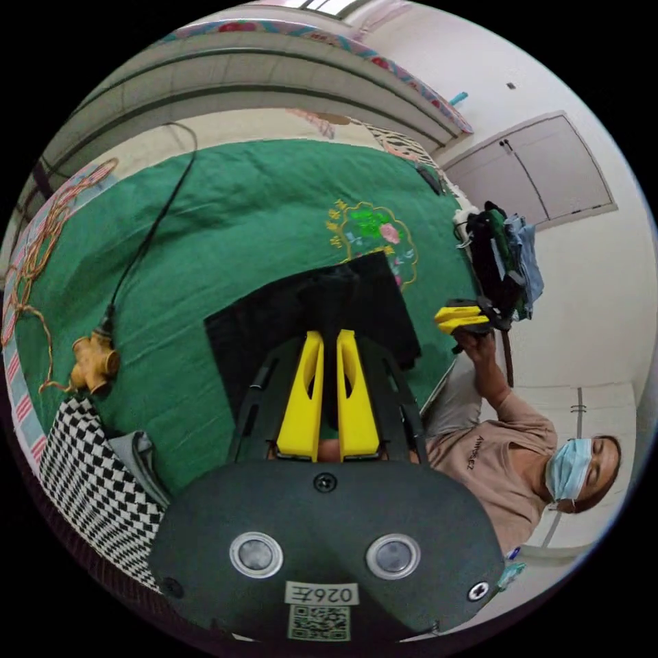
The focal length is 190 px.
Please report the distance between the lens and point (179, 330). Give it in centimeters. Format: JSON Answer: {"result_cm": 22.1}
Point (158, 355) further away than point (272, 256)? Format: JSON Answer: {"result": false}
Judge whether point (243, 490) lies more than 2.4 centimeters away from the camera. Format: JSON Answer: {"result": true}
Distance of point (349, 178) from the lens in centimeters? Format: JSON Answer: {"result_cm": 38.5}
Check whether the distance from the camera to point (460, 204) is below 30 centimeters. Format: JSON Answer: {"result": false}
